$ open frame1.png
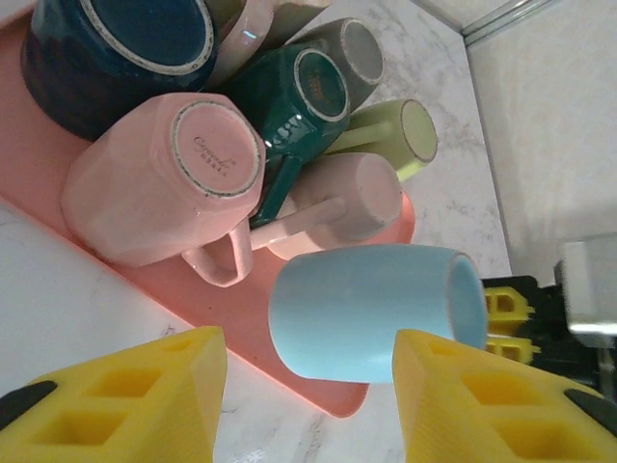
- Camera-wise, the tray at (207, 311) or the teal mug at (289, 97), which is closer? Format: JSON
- {"result": "teal mug"}
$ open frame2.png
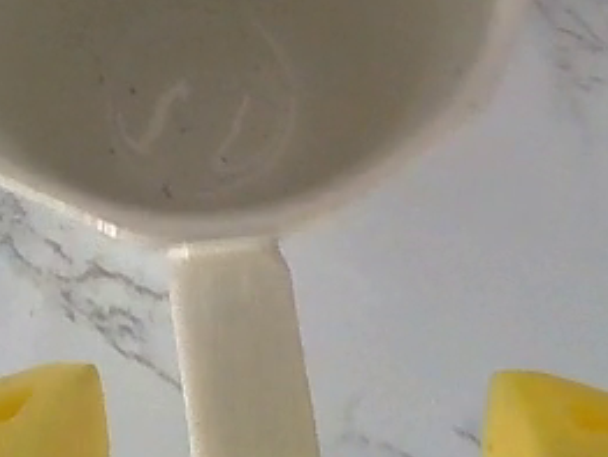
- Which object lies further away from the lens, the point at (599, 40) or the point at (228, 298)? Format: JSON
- {"result": "point at (599, 40)"}
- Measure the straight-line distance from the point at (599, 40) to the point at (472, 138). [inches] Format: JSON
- {"result_in": 1.7}
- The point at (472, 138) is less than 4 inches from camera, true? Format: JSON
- {"result": false}
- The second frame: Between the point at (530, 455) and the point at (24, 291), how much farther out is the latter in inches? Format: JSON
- {"result_in": 5.0}
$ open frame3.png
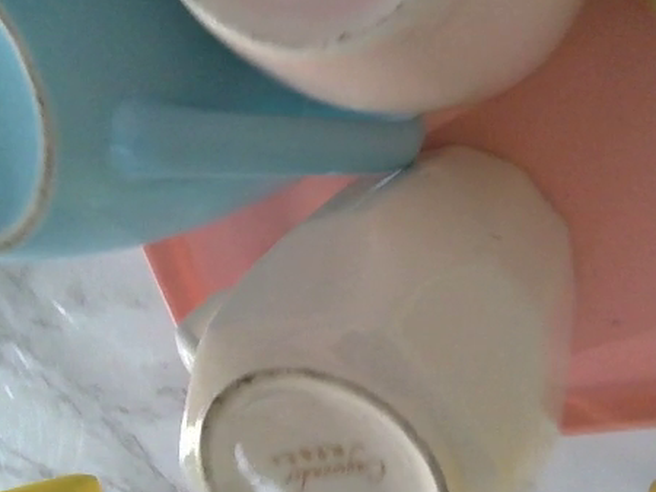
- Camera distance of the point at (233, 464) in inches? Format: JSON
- {"result_in": 3.9}
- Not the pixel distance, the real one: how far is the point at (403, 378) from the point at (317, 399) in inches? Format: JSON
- {"result_in": 0.5}
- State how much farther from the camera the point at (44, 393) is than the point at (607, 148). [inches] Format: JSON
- {"result_in": 5.0}
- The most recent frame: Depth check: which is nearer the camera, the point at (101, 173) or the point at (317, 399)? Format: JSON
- {"result": "point at (317, 399)"}
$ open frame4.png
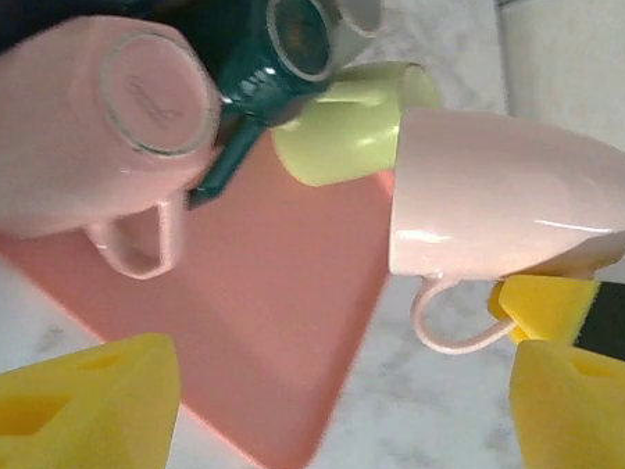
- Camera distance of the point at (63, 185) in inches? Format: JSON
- {"result_in": 7.8}
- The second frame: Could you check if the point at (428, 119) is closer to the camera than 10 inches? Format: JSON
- {"result": true}
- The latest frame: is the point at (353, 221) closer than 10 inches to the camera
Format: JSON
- {"result": false}
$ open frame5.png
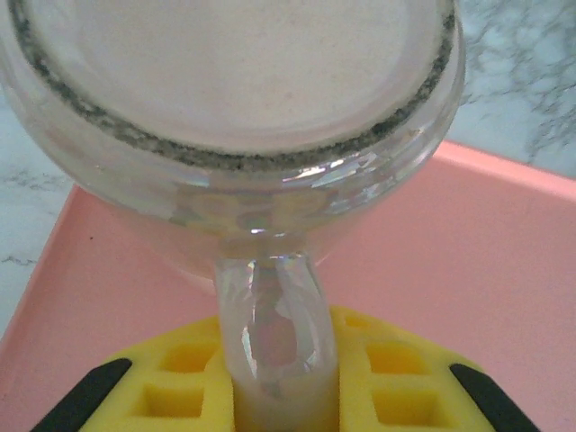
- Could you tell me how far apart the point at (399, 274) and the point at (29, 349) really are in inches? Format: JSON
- {"result_in": 8.1}
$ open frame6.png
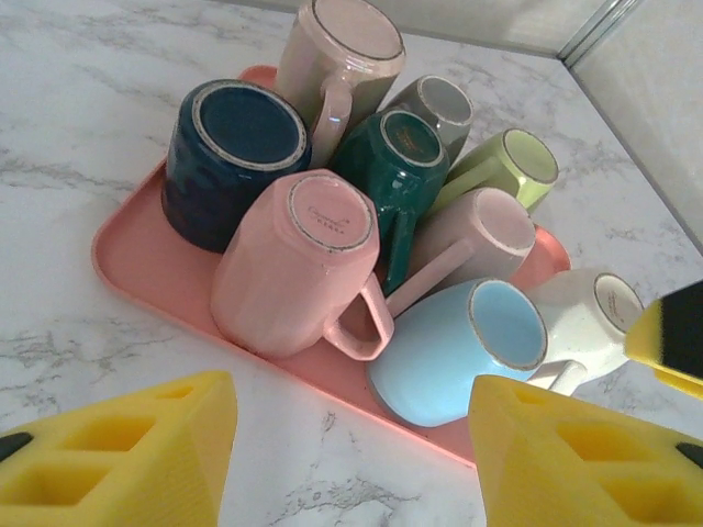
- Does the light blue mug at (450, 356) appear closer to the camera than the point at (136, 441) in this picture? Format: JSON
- {"result": false}
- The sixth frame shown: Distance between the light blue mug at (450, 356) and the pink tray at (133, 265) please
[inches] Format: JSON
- {"result_in": 8.1}
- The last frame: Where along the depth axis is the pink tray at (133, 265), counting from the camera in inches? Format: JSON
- {"result_in": 10.9}
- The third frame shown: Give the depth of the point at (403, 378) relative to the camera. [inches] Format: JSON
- {"result_in": 3.4}
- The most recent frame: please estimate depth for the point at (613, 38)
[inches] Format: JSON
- {"result_in": 29.6}
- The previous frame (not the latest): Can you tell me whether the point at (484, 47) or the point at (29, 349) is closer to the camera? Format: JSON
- {"result": "point at (29, 349)"}
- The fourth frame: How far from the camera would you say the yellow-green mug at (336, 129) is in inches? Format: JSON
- {"result_in": 14.1}
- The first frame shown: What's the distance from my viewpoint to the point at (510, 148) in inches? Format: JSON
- {"result_in": 29.5}
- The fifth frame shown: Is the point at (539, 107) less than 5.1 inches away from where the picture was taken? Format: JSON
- {"result": false}
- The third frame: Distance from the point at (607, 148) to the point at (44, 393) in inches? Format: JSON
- {"result_in": 10.9}
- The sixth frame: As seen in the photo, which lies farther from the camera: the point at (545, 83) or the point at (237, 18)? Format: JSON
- {"result": "point at (545, 83)"}
